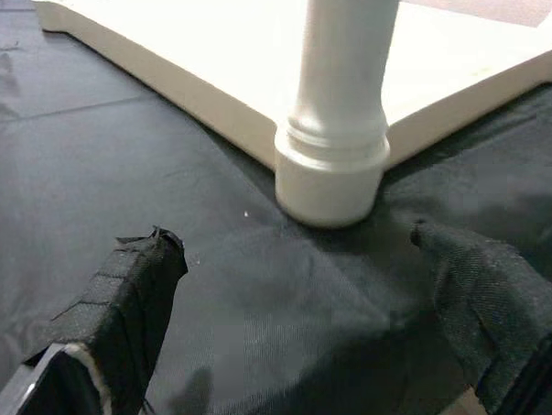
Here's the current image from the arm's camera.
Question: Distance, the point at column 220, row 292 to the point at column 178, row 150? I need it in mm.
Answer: 107

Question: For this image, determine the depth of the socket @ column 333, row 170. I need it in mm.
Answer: 147

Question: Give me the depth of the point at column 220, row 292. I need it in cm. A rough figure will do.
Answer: 14

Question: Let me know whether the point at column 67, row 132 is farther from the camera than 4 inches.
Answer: Yes.

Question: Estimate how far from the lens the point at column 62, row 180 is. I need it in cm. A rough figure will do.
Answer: 19

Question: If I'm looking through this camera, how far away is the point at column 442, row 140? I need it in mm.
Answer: 231

